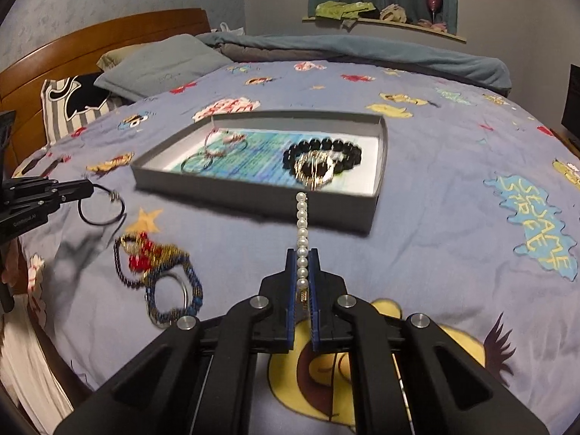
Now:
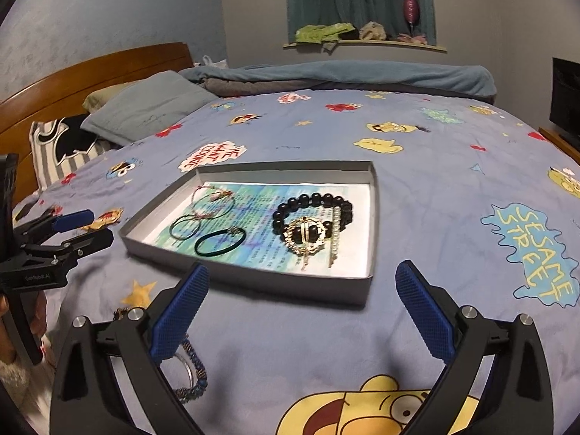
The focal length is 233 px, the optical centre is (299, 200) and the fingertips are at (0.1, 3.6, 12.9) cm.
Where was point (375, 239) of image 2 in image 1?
[382, 175]
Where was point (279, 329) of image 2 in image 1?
[284, 247]
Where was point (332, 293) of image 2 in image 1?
[338, 214]
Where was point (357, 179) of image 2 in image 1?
[367, 131]
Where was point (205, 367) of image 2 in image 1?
[203, 285]
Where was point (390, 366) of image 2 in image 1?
[394, 289]
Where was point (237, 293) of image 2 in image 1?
[245, 217]
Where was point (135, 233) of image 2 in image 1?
[147, 168]
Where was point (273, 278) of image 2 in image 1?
[281, 196]
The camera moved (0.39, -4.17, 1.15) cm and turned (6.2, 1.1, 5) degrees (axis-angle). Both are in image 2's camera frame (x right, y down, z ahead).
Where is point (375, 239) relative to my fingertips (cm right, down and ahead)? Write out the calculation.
Same point in image 1: (382, 175)
Lens distortion: too large to triangulate
Depth by eye ≈ 18.0 cm
Right of the camera ≈ 6.1 cm
Down from the camera ≈ 3.1 cm
From the fingertips = (right, down, depth) - fingertips = (6.1, 3.1, 18.0) - (0.1, 3.6, 12.9) = (6.0, -0.5, 5.1) cm
If I closed now, would that point be between the fingertips? no
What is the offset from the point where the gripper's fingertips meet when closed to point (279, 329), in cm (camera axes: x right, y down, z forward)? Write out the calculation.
Same point in image 1: (284, 247)
Lens distortion: too large to triangulate
Depth by eye ≈ 15.3 cm
Right of the camera ≈ -1.5 cm
Down from the camera ≈ 9.5 cm
From the fingertips = (right, down, depth) - fingertips = (-1.5, 9.5, 15.3) - (0.1, 3.6, 12.9) = (-1.6, 5.9, 2.4) cm
If I closed now, would that point be between the fingertips? no
